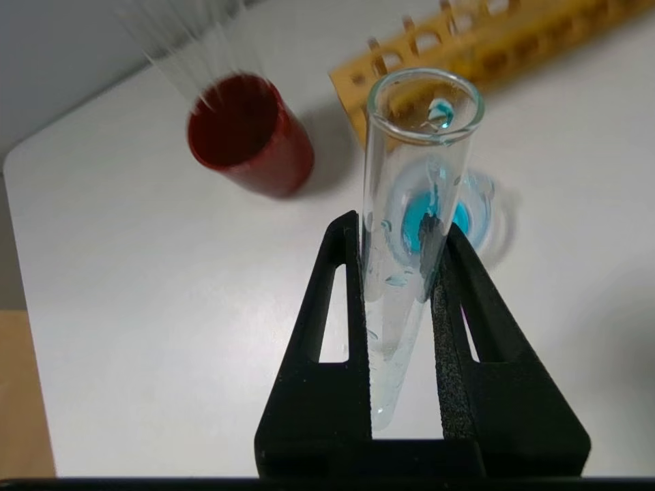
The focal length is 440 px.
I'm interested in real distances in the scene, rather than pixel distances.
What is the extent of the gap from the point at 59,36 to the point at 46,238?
21.0cm

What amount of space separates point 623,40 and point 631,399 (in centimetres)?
28.6

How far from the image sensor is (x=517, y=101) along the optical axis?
0.365m

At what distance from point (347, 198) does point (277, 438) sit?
338 millimetres

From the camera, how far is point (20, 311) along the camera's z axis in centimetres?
161.1

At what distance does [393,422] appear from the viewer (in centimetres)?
34.6

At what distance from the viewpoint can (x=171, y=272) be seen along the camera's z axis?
441 millimetres

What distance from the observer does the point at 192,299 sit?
42.8 centimetres

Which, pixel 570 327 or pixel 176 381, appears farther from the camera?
pixel 176 381

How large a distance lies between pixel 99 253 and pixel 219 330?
16.6 centimetres

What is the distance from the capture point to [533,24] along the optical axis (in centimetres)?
33.9

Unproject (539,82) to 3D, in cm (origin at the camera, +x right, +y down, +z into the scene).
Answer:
(18.1, -13.9, 36.2)

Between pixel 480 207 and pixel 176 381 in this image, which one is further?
pixel 176 381

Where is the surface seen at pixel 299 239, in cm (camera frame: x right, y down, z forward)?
(-2.5, -0.6, 40.5)

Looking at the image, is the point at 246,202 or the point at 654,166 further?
the point at 246,202

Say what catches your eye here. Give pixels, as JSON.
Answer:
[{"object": "clear tube", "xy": [409, 226]}]

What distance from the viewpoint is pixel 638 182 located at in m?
0.323

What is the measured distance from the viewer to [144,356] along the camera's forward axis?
0.432m
